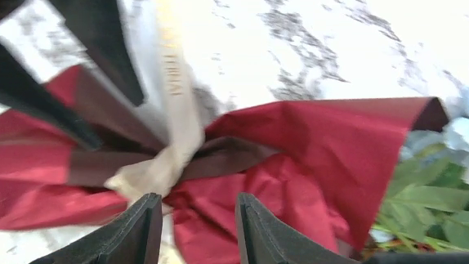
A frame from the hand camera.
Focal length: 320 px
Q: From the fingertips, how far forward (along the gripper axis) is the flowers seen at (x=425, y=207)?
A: Looks like 2.4 cm.
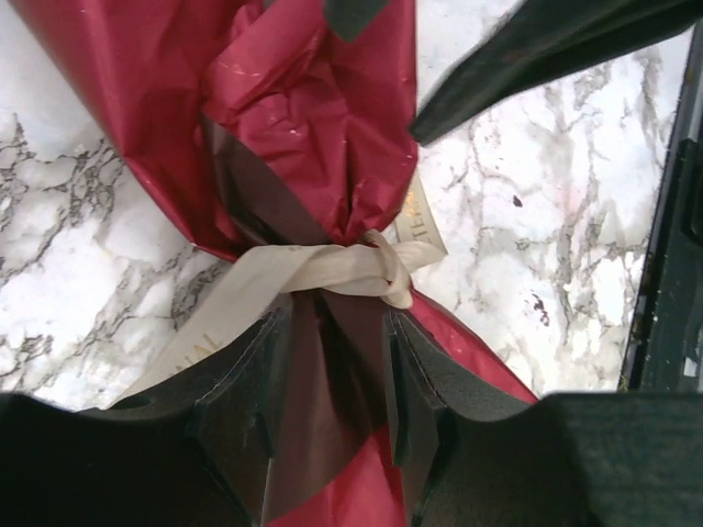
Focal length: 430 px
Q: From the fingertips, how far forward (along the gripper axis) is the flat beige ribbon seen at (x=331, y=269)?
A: Looks like 4.7 cm.
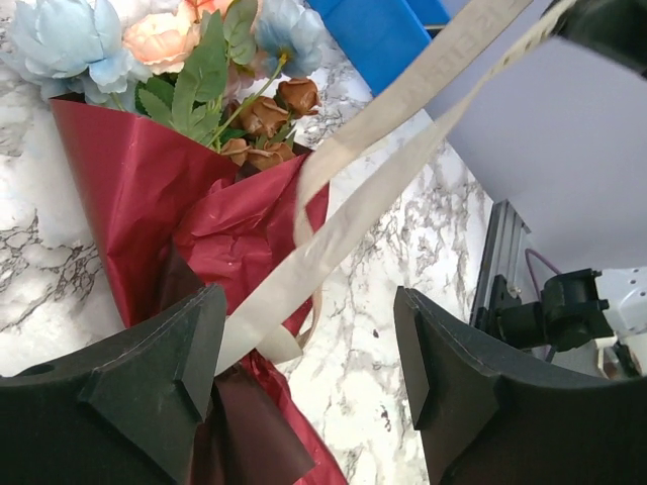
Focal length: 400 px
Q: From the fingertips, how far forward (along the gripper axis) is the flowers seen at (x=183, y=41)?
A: Looks like 19.9 cm.
